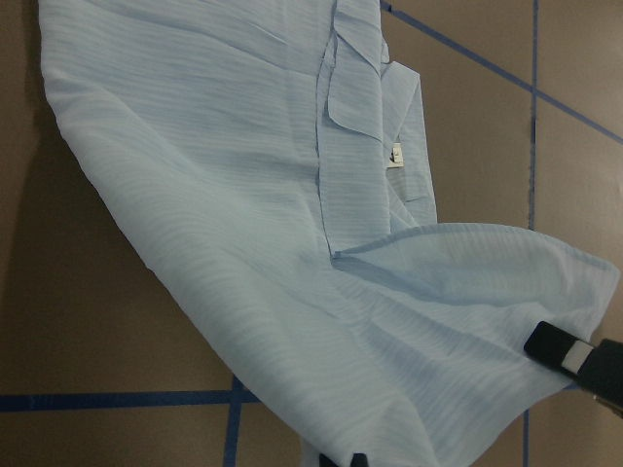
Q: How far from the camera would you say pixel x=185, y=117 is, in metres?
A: 0.347
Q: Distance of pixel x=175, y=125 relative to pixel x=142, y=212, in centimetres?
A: 12.0
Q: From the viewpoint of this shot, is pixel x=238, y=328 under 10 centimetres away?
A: Nope.
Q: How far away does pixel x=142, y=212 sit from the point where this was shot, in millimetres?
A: 245
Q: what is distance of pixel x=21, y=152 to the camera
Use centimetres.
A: 29.0
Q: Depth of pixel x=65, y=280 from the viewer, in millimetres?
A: 300
